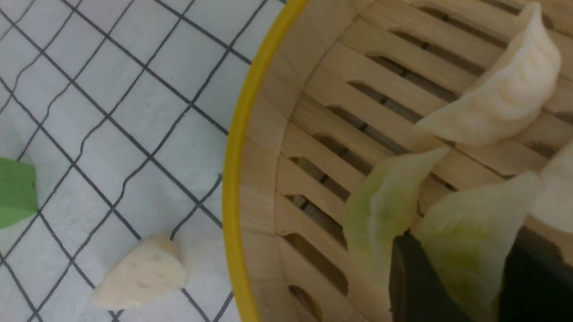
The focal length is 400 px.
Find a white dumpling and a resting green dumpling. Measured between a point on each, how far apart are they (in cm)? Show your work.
White dumpling: at (497, 103), depth: about 13.5 cm
Resting green dumpling: at (381, 210), depth: about 14.1 cm
Gap in the image plane: about 5.2 cm
Depth gap = 14.1 - 13.5 = 0.6 cm
Straight-line distance = sqrt(gap in the image plane^2 + depth gap^2) = sqrt(5.2^2 + 0.6^2) = 5.2 cm
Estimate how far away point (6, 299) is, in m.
0.257
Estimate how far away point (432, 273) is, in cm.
9.1
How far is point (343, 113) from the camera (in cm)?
17.6
